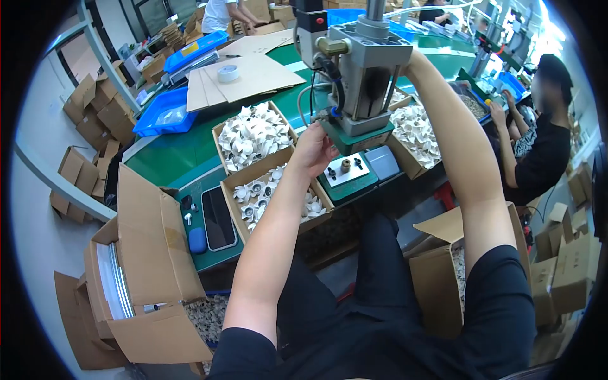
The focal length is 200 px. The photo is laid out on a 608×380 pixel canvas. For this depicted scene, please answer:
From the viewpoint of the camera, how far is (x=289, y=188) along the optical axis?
13.78 inches

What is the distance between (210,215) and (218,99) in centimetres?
38.7

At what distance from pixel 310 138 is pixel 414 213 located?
1.080m

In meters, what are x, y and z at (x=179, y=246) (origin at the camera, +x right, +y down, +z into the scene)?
(-0.298, 0.122, 0.357)

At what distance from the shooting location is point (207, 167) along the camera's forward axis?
51.8cm

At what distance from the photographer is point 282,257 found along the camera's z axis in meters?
0.322

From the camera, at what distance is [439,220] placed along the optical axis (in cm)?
53.0

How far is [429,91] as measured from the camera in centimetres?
22.6

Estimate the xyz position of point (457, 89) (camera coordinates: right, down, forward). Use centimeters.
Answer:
(72.5, -50.6, 65.2)

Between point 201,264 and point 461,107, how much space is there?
0.619 m

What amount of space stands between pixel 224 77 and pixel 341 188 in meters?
0.633

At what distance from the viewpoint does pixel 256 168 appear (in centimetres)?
49.4

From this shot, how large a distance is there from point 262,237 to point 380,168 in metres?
0.330

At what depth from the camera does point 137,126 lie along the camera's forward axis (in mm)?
616

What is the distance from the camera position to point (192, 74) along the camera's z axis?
2.190 ft

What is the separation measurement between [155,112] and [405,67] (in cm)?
109.3

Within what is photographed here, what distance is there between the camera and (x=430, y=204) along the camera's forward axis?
1190mm

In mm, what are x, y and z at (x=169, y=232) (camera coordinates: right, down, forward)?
(-311, 90, 343)
